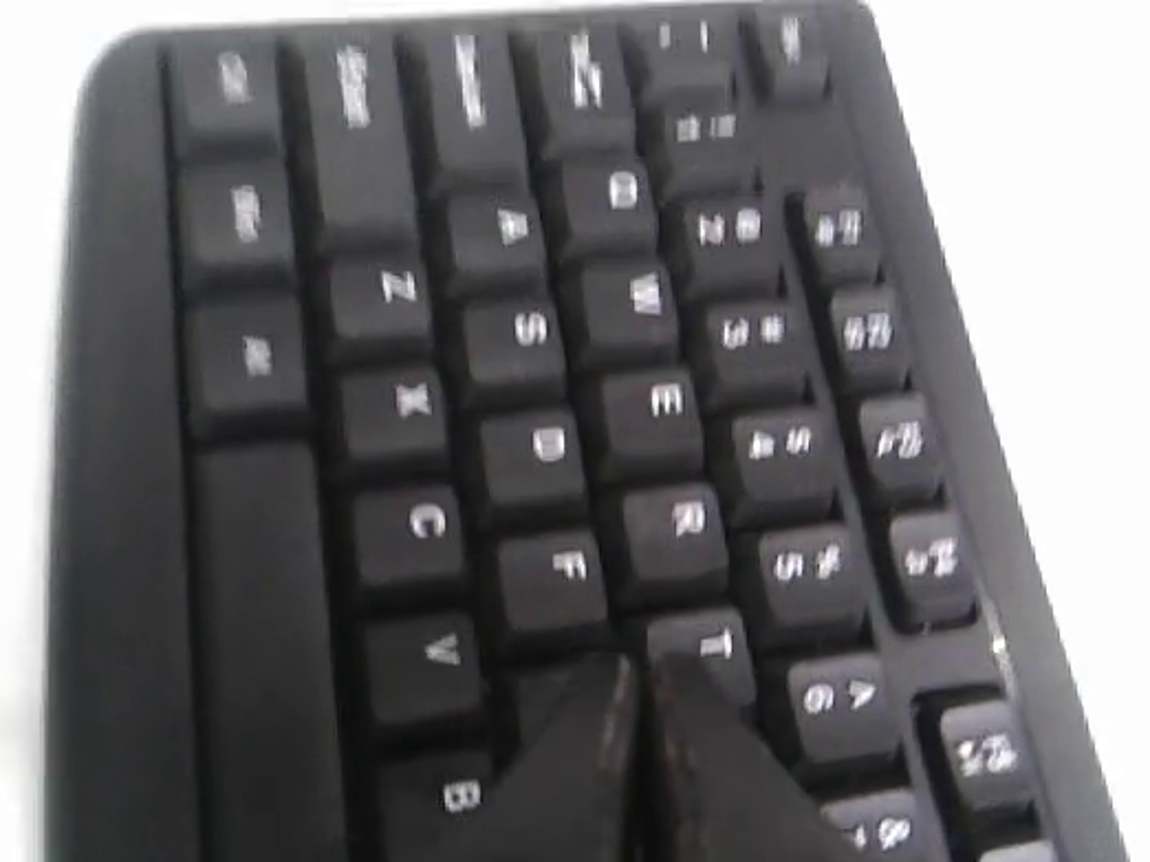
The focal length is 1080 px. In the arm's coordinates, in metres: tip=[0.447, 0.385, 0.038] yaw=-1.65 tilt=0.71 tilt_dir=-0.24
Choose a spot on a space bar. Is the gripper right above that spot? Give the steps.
Space bar: pixel (274, 814)
Spot straight below the gripper: (608, 803)
Offset right in the image ~ -0.043 m
Offset up in the image ~ -0.002 m
Image right, in the arm's axes = (cos(yaw), sin(yaw)) = (cos(-1.65), sin(-1.65)) = (-0.079, -0.997)
Image up, in the arm's axes = (-sin(yaw), cos(yaw)) = (0.997, -0.079)
Move = offset right * image right + offset up * image up = -0.043 * (-0.079, -0.997) + (-0.002) * (0.997, -0.079) = (0.001, 0.043) m
New position = tip + move = (0.447, 0.385) + (0.001, 0.043) = (0.448, 0.428) m
Length of the move = sqrt(0.001**2 + 0.043**2) = 0.043 m
Lined up (within 0.02 m)? 0.043 >= 0.02, so no
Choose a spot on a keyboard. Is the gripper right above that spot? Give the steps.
Keyboard: pixel (505, 347)
Spot straight below the gripper: (608, 803)
Offset right in the image ~ -0.017 m
Offset up in the image ~ 0.067 m
Image right, in the arm's axes = (cos(yaw), sin(yaw)) = (cos(-1.65), sin(-1.65)) = (-0.079, -0.997)
Image up, in the arm's axes = (-sin(yaw), cos(yaw)) = (0.997, -0.079)
Move = offset right * image right + offset up * image up = -0.017 * (-0.079, -0.997) + 0.067 * (0.997, -0.079) = (0.068, 0.012) m
New position = tip + move = (0.447, 0.385) + (0.068, 0.012) = (0.515, 0.397) m
Length of the move = sqrt(0.068**2 + 0.012**2) = 0.069 m
Lined up (within 0.02 m)? 0.069 >= 0.02, so no
